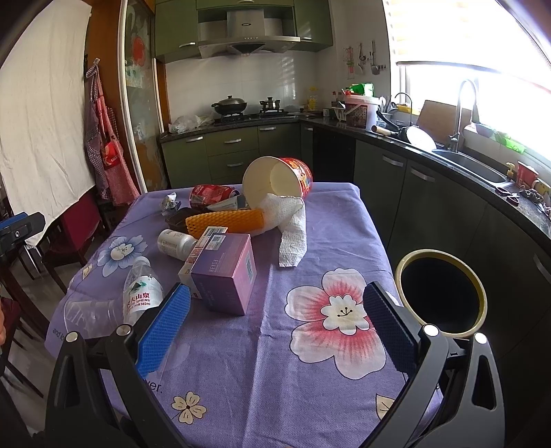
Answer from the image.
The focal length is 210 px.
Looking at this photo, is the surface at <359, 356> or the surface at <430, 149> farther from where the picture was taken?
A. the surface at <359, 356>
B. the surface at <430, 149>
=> B
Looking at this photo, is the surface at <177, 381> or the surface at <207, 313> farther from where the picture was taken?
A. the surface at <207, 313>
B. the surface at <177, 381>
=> A
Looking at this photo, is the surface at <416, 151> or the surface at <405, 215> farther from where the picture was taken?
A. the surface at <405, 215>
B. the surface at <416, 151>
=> A
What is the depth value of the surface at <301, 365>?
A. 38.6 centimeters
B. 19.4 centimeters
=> B
